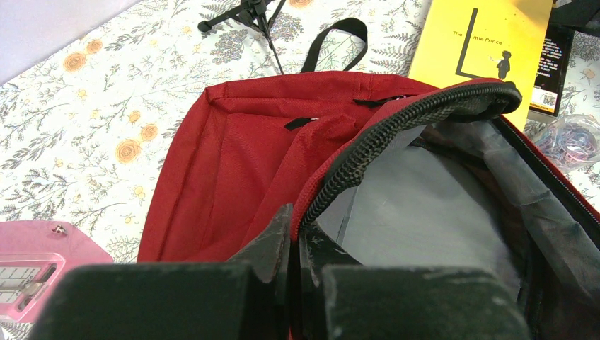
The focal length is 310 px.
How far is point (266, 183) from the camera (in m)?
0.34
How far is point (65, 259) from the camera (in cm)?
34.0
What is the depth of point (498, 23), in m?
0.40
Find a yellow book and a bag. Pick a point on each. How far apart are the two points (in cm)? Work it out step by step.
Yellow book: pixel (482, 37), depth: about 40.0 cm
Bag: pixel (409, 173), depth: about 32.9 cm
Offset across the image: about 21.9 cm
Depth offset = 40.0 - 32.9 = 7.1 cm
Straight-line distance = sqrt(offset across the image^2 + depth offset^2) = sqrt(21.9^2 + 7.1^2) = 23.0 cm
